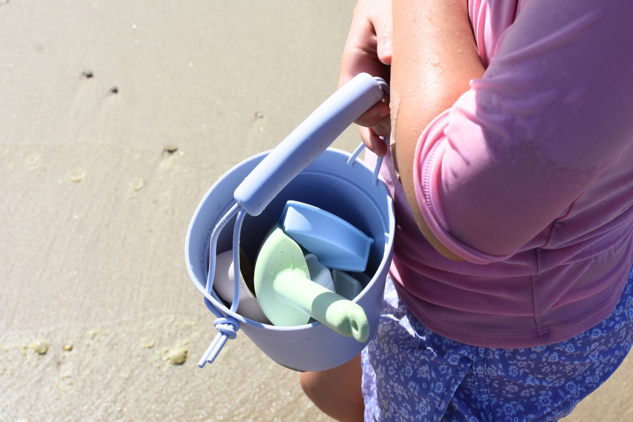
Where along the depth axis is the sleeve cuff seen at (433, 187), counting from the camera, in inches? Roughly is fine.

23

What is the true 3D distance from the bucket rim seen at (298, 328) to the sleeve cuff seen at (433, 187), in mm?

170

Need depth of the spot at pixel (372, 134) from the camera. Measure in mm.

729

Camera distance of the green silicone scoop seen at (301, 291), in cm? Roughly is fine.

70

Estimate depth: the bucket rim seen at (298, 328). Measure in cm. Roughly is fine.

68

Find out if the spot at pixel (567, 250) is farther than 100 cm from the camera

No

